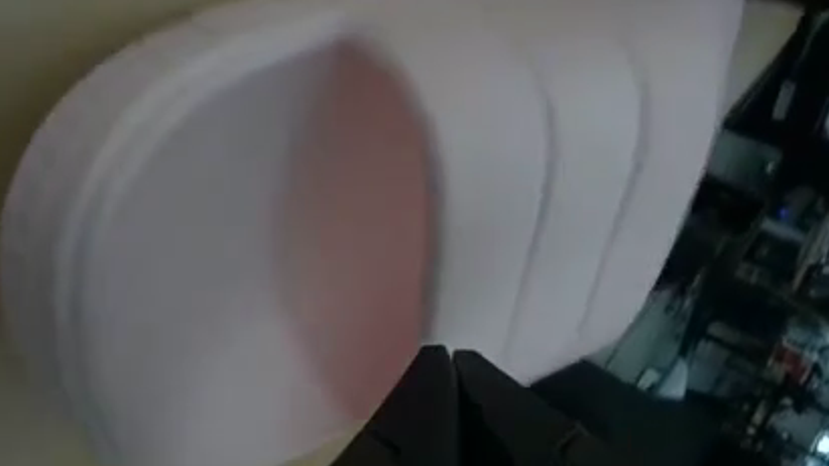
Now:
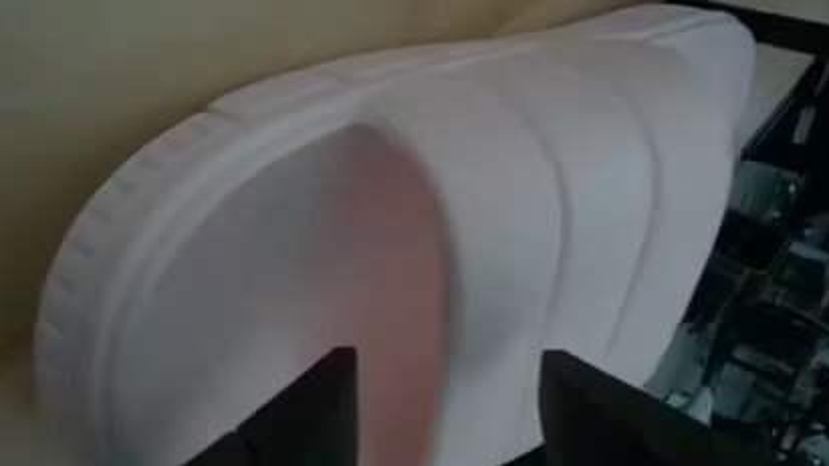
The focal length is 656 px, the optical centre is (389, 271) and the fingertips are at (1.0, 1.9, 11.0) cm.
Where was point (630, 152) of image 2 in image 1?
[620, 90]
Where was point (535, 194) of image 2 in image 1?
[522, 124]
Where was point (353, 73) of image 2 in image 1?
out of view
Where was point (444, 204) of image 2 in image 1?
[430, 119]
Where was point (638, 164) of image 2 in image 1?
[627, 104]
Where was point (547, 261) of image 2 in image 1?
[531, 196]
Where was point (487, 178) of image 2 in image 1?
[473, 104]
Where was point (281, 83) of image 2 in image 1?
out of view
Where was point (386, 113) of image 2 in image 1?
[369, 33]
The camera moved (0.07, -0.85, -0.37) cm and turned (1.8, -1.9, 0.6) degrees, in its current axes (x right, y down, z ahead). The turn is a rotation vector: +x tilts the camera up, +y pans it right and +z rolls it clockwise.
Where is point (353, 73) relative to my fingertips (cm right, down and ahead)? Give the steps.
Same point in image 1: out of view, so can't triangulate
Estimated depth ≈ 11.2 cm
Right of the camera = (x - centre x) × depth / focal length = (353 - 389) × 11.2 / 656 = -0.6 cm
Down from the camera = (y - centre y) × depth / focal length = (73 - 271) × 11.2 / 656 = -3.4 cm
Offset = (right, down, depth) - fingertips = (-0.6, -3.4, 11.2) - (1.0, 1.9, 11.0) = (-1.6, -5.3, 0.2) cm
Would closing now pinch that exact spot? no
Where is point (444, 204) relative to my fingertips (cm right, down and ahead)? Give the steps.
Same point in image 1: (430, 119)
Lens distortion: small
Without the rotation = (430, 119) rotated by (-1.8, 1.9, -0.6) degrees = (450, 140)
Parallax in y = 140 - 204 = -64 px
Pixels from centre = 140 - 271 = -131 px
Depth = (focal length × move down - pixels from centre × move ahead) / parallax = (656 × (-0.85) - (-131) × (-0.37)) / (-64) = (-557.6 - 48.47) / (-64) = -606.07 / (-64) = 9.5 cm
Right of the camera = (x - centre x) × depth / focal length = (444 - 389) × 9.5 / 656 = 0.8 cm
Down from the camera = (y - centre y) × depth / focal length = (204 - 271) × 9.5 / 656 = -1.0 cm
Offset = (right, down, depth) - fingertips = (0.8, -1.0, 9.5) - (1.0, 1.9, 11.0) = (-0.2, -2.9, -1.5) cm
Would closing now pinch that exact spot? no
